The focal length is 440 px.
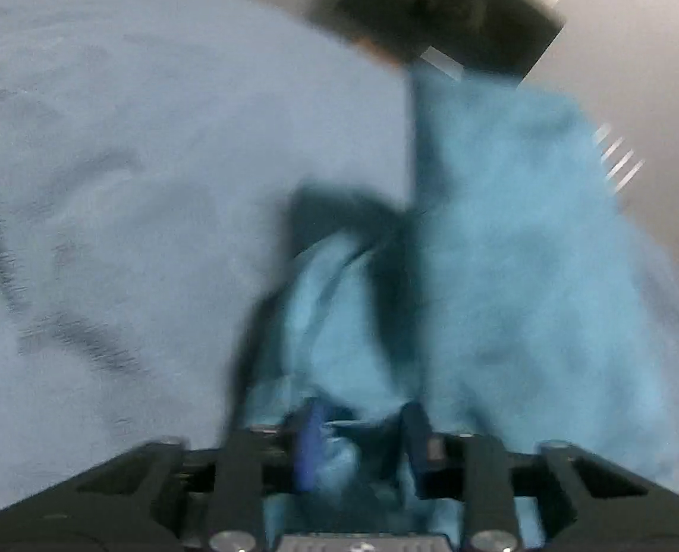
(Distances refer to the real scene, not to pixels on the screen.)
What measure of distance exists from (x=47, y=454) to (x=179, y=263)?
0.123 metres

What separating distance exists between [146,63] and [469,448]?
1.410 ft

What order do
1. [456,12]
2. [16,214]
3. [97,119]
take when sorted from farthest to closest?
1. [456,12]
2. [97,119]
3. [16,214]

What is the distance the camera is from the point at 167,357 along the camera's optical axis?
190mm

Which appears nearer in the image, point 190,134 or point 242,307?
point 242,307

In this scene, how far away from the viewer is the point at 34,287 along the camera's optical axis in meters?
0.173

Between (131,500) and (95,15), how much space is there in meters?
0.538

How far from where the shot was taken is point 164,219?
0.245m

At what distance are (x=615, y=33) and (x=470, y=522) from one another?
219.8 cm

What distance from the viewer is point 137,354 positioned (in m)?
0.184

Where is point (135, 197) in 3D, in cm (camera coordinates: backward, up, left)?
(-24.3, 4.8, 12.2)

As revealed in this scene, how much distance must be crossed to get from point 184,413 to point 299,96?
414 millimetres

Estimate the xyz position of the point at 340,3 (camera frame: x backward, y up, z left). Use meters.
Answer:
(-1.557, 1.110, 0.004)

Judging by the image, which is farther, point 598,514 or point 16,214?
point 16,214

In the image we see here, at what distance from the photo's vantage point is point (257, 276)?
246mm

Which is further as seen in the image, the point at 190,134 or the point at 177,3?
the point at 177,3

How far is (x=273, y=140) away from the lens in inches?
14.90

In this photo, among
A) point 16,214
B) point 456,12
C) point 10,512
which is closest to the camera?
point 10,512

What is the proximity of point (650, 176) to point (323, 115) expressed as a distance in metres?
2.129

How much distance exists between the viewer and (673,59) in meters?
1.462

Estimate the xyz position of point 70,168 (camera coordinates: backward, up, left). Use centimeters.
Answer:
(-22.7, 6.7, 16.2)

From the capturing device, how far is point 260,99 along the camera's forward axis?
0.432 m

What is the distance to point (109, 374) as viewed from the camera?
17.0 cm
